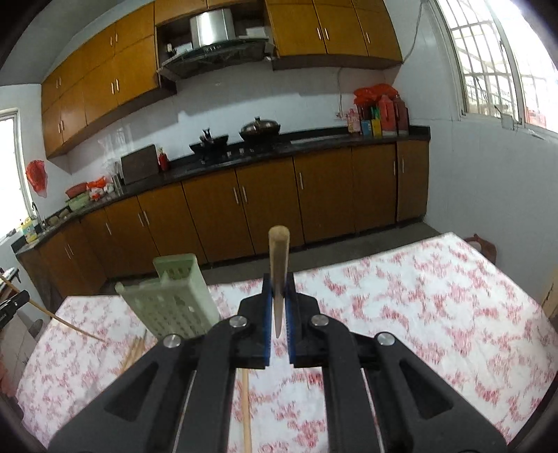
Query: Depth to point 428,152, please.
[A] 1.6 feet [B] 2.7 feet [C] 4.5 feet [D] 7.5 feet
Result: [C]
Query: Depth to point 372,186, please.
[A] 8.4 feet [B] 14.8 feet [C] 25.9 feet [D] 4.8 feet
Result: [D]
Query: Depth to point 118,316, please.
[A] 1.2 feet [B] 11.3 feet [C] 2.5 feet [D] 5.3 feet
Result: [A]
